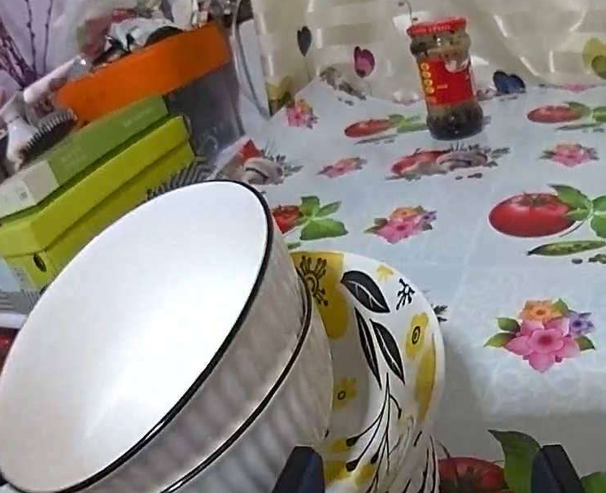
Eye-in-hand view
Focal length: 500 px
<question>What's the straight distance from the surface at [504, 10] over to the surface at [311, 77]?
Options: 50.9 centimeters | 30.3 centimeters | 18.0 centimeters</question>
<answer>30.3 centimeters</answer>
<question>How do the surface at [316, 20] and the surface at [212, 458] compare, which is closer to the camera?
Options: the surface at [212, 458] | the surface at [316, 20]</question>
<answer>the surface at [212, 458]</answer>
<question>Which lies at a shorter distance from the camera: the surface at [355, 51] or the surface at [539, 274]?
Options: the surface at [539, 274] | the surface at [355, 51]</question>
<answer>the surface at [539, 274]</answer>
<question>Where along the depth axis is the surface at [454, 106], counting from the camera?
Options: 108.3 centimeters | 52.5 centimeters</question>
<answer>52.5 centimeters</answer>
